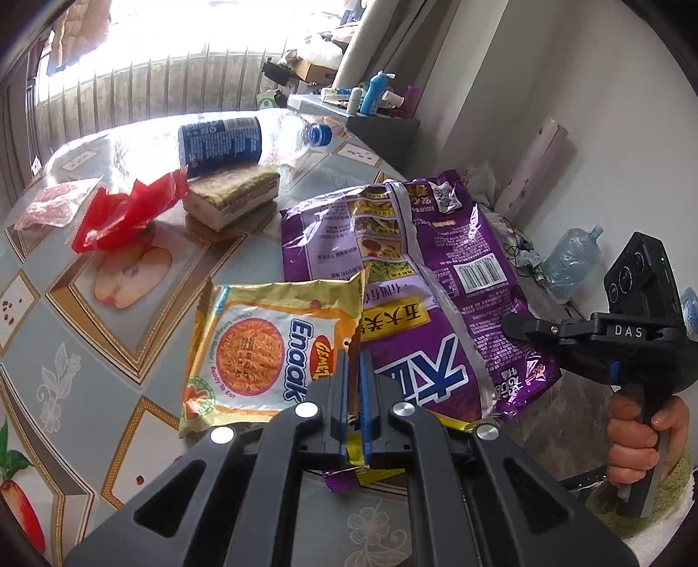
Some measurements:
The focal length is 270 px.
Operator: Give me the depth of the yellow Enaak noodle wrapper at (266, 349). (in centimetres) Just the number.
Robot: 11.6
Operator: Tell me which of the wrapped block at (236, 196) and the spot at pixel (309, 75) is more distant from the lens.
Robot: spot at pixel (309, 75)
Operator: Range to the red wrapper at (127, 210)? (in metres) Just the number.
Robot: 0.152
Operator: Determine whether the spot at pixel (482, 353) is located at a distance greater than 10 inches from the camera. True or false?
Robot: False
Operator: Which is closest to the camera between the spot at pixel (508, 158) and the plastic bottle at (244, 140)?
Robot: plastic bottle at (244, 140)
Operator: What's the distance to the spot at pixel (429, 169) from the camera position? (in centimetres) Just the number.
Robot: 128.5
